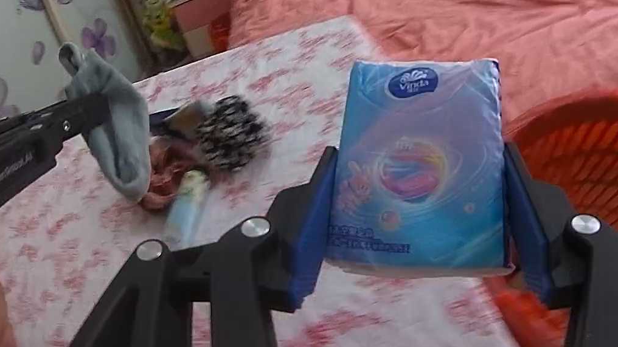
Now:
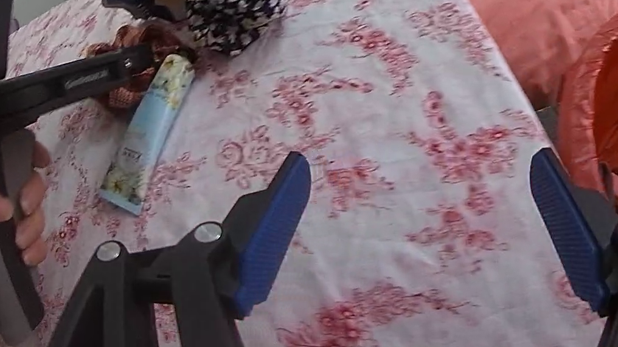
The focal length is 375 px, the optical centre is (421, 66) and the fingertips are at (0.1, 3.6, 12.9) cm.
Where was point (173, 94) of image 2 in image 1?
[196, 198]
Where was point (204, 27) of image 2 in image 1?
[214, 151]
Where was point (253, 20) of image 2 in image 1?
[249, 147]
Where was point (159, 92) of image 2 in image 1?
[185, 198]
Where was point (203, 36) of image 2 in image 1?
[214, 158]
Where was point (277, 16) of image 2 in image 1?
[265, 143]
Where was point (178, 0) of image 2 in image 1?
[189, 127]
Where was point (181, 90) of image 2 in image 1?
[201, 196]
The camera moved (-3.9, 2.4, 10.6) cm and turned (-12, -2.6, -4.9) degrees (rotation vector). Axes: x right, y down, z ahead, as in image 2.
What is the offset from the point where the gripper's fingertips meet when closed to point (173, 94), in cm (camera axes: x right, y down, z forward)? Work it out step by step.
In image 1: (196, 198)
Lens distortion: too large to triangulate
Depth by eye ≈ 19.9 cm
Right of the camera ≈ -15.7 cm
Down from the camera ≈ 1.8 cm
Offset = (right, down, depth) - fingertips = (-15.7, 1.8, 19.9) - (0.1, 3.6, 12.9) = (-15.8, -1.8, 7.0) cm
Between the fingers? no
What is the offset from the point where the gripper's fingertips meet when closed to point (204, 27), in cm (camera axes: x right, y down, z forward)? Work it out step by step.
In image 1: (214, 151)
Lens distortion: too large to triangulate
Depth by eye ≈ 22.4 cm
Right of the camera ≈ -14.9 cm
Down from the camera ≈ -2.6 cm
Offset = (right, down, depth) - fingertips = (-14.9, -2.6, 22.4) - (0.1, 3.6, 12.9) = (-15.0, -6.2, 9.5) cm
Between the fingers? no
